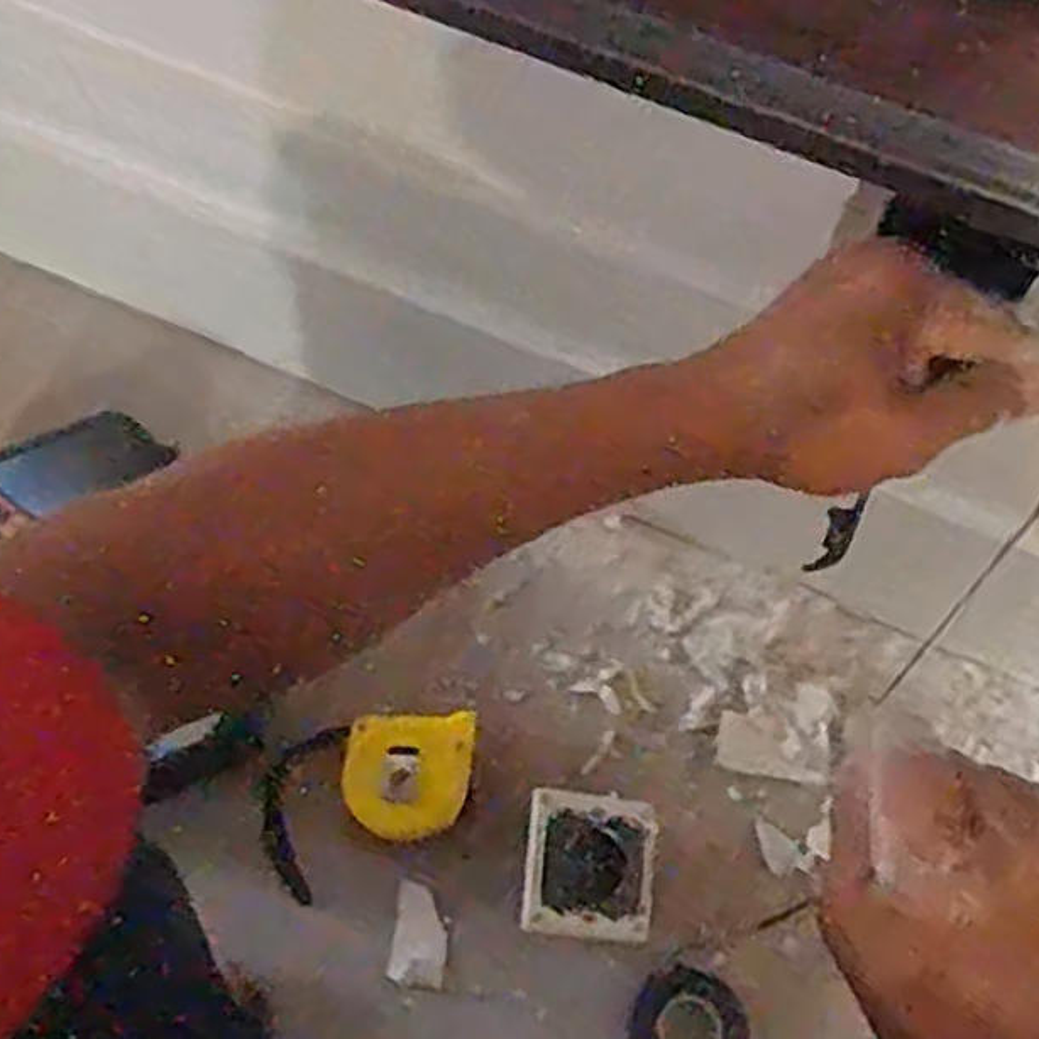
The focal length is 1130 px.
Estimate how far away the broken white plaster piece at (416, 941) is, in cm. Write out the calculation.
Endpoints: (424, 884), (409, 987)
Actual size ≈ 6.3 cm
Size in the image = √((424 - 409)² + (987 - 884)²) = 104 px
Distance from the camera = focal length · actual size / size in the image = 1130 · 6.3 / 104 = 68.5 cm
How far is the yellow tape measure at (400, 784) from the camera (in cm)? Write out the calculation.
Endpoints: (340, 776), (471, 776)
Actual size ≈ 8.1 cm
Size in the image = 471 - 340 = 131 px
Distance from the camera = focal length · actual size / size in the image = 1130 · 8.1 / 131 = 69.9 cm
